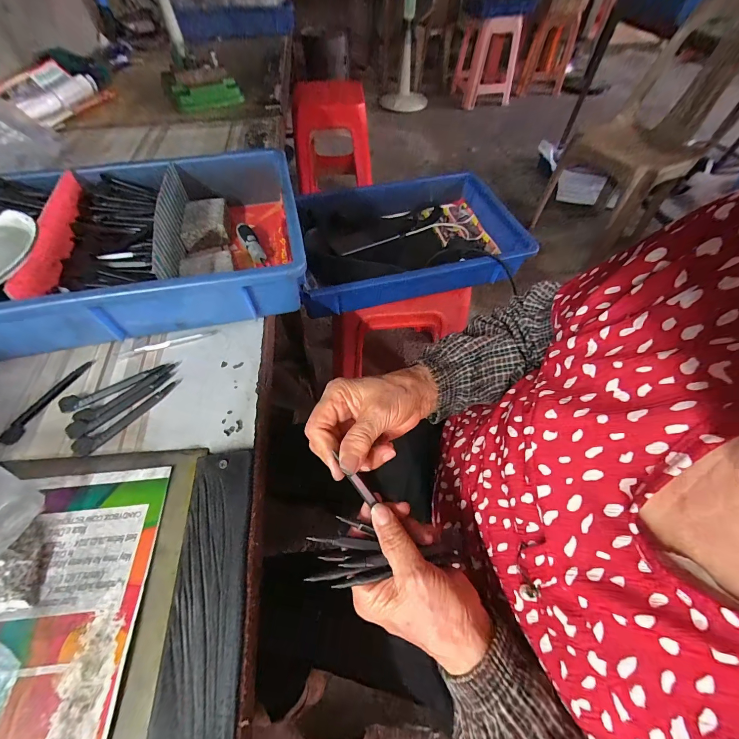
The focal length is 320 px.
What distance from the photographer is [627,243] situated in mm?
1549

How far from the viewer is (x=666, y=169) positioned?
1.117 m

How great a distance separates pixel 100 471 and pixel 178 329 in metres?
0.168

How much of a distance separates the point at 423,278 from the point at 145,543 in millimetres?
485

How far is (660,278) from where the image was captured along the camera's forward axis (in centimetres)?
19.5

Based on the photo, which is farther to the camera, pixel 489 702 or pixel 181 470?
pixel 181 470

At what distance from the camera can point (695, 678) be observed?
0.494ft

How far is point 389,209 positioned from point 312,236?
0.186 meters

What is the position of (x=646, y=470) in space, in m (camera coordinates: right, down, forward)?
(0.162, 0.059, 0.187)

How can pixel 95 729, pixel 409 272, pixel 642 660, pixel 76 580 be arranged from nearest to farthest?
1. pixel 642 660
2. pixel 95 729
3. pixel 76 580
4. pixel 409 272

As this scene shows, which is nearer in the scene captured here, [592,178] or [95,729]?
[95,729]

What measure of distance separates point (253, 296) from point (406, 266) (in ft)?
1.119

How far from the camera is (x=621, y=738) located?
0.580ft

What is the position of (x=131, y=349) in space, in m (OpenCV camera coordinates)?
(-0.269, -0.022, 0.360)

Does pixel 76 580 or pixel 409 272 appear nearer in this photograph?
pixel 76 580

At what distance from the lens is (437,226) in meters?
0.674

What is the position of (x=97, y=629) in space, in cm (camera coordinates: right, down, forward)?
(-19.0, 18.2, 22.3)

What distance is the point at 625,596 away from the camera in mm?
175

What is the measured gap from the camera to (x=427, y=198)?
706 mm

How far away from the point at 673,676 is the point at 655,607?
0.031m

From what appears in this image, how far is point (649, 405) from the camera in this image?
184 millimetres

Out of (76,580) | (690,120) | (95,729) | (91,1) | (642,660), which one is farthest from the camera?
(690,120)

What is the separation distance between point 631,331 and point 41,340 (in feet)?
1.771
